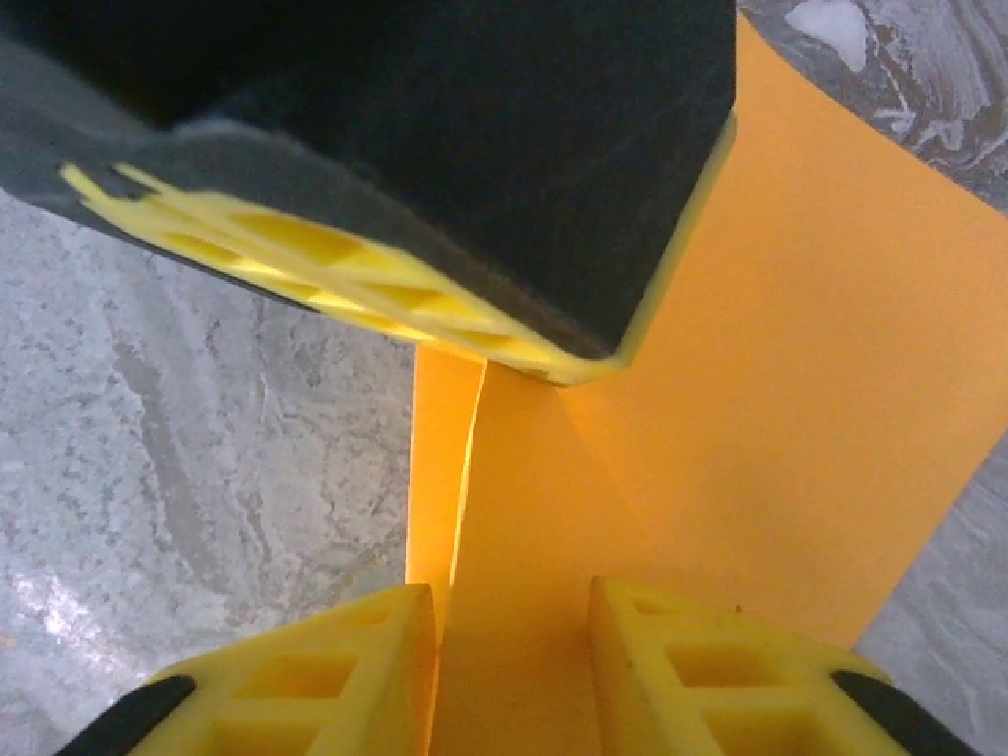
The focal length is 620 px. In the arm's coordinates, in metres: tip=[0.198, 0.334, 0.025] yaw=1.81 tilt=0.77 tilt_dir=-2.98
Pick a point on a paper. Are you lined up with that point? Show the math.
Paper: at (788, 394)
Where the gripper would land if lowered straight down: (511, 610)
Gap right in the picture ≈ 0.052 m
Gap up in the picture ≈ 0.037 m
Picture right, in the arm's axes = (cos(yaw), sin(yaw)) = (cos(1.81), sin(1.81)) = (-0.237, 0.972)
Picture up, in the arm's axes = (-sin(yaw), cos(yaw)) = (-0.972, -0.237)
Move = gap right × picture right + gap up × picture up = 0.052 × (-0.237, 0.972) + 0.037 × (-0.972, -0.237) = (-0.048, 0.042) m
New position = tip + move = (0.198, 0.334) + (-0.048, 0.042) = (0.150, 0.376) m
Distance to move = √((-0.048)² + 0.042²) = 0.064 m
Lined up (within 0.02 m)? 0.064 ≥ 0.02, so no
